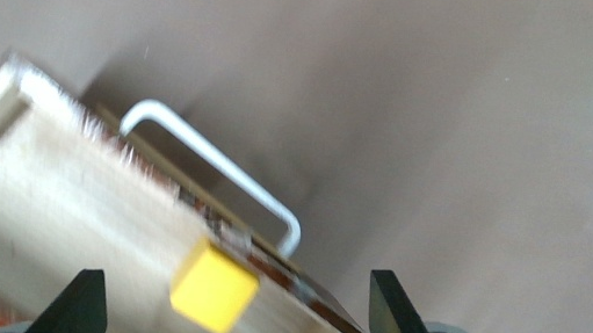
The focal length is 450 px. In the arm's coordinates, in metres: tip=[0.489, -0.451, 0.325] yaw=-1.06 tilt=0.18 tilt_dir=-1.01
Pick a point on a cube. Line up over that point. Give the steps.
Cube: pixel (214, 290)
Spot straight below the gripper: (203, 151)
Gap right in the image ≈ -0.001 m
Gap up in the image ≈ -0.078 m
Image right, in the arm's axes = (cos(yaw), sin(yaw)) = (cos(-1.06), sin(-1.06)) = (0.489, -0.872)
Image up, in the arm's axes = (-sin(yaw), cos(yaw)) = (0.872, 0.489)
Move = gap right × image right + gap up × image up = -0.001 × (0.489, -0.872) + (-0.078) × (0.872, 0.489) = (-0.069, -0.037) m
Goal = tip + move = (0.489, -0.451) + (-0.069, -0.037) = (0.420, -0.488) m
Length of the move = √((-0.069)² + (-0.037)²) = 0.078 m
Lined up before moving (within 0.02 m)? 0.078 ≥ 0.02, so no
